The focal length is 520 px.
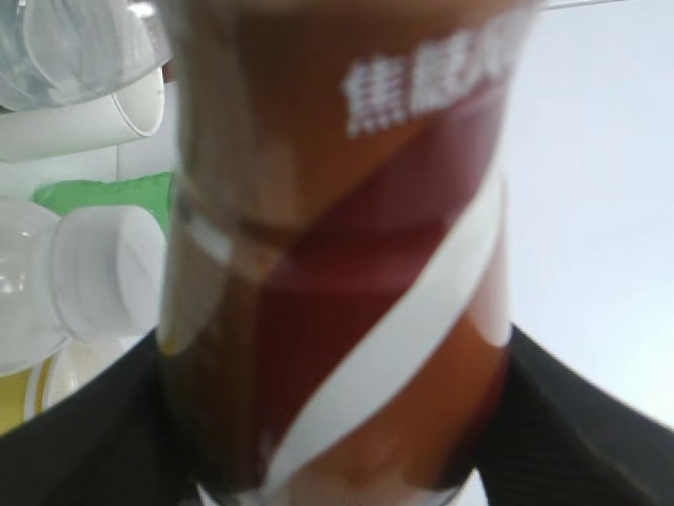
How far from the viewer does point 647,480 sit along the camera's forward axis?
58mm

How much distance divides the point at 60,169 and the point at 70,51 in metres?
0.200

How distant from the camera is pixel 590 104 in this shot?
19.71 inches

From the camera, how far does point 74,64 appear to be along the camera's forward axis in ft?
0.616

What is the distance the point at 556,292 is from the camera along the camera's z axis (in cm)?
50.3

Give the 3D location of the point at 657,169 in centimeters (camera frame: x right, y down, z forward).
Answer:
(30.1, -6.1, 49.3)

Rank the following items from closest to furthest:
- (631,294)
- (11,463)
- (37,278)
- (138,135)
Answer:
1. (11,463)
2. (37,278)
3. (138,135)
4. (631,294)

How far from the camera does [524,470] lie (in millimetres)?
83

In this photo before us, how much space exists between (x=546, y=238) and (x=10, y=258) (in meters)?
0.462

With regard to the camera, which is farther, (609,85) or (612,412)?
(609,85)

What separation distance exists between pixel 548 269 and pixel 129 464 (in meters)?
0.486

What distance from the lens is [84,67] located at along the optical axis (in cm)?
19.1

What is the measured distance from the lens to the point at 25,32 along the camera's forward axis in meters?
0.172

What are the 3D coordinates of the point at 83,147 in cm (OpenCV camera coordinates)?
(-14.0, -4.8, 28.5)

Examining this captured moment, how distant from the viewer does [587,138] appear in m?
0.501

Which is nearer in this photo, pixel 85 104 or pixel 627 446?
pixel 627 446

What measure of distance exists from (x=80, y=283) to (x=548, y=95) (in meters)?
0.480
